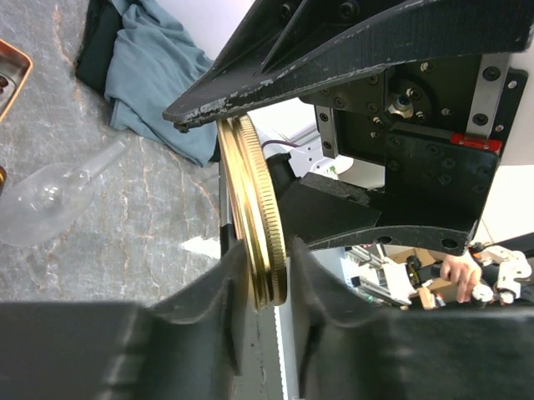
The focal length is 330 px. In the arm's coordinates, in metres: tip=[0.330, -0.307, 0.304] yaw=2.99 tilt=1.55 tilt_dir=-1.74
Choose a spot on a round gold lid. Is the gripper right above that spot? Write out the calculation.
Round gold lid: pixel (253, 199)
Spot straight below the gripper: (32, 350)
Error right in the image ≈ -0.040 m, after correcting for the viewing angle (in raw pixels, the point is right of the landing spot)
Error up in the image ≈ -0.015 m, after correcting for the viewing angle (in raw pixels, the point is above the landing spot)
Image right, in the arm's axes = (cos(yaw), sin(yaw)) = (cos(2.99), sin(2.99)) = (-0.989, 0.151)
Image up, in the arm's axes = (-sin(yaw), cos(yaw)) = (-0.151, -0.989)
Move = error right * image right + error up * image up = -0.040 * (-0.989, 0.151) + (-0.015) * (-0.151, -0.989) = (0.042, 0.009) m
Goal = tip + move = (0.330, -0.307) + (0.042, 0.009) = (0.372, -0.298) m
Distance to move = sqrt(0.042^2 + 0.009^2) = 0.043 m
Lined up (within 0.02 m)? 0.043 >= 0.02, so no
